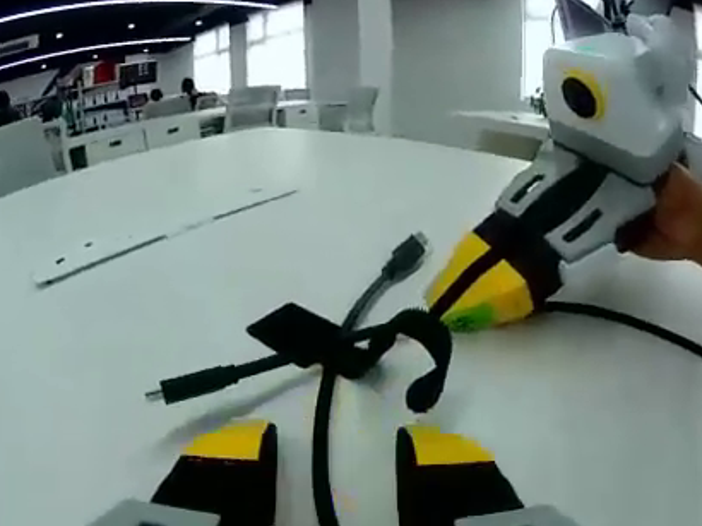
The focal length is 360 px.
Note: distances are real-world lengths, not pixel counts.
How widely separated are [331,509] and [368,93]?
3522 mm

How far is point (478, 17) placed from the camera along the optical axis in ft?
12.292

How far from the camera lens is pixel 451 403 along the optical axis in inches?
5.41

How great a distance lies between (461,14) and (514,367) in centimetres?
521.0

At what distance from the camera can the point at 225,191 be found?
0.399m

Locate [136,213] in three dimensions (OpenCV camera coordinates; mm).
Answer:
(-230, -53, 337)

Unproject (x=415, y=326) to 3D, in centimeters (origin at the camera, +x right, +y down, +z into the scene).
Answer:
(2.3, 2.3, 12.8)

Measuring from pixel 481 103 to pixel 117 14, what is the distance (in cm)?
562.1

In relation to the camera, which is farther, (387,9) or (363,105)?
(387,9)

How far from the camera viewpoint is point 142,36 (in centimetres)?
472.0

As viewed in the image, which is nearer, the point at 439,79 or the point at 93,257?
the point at 93,257

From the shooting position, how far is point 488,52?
386.8 centimetres

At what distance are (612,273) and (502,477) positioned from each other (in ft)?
0.777

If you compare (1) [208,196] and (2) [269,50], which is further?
(2) [269,50]

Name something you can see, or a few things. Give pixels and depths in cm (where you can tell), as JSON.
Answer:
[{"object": "black charging cable", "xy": [322, 490]}, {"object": "USB plug", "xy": [403, 256], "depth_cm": 23.9}, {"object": "black Velcro strap", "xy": [290, 329], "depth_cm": 17.7}]

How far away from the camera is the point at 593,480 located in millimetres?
94

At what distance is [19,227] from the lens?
31.6 centimetres

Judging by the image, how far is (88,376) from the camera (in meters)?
0.135
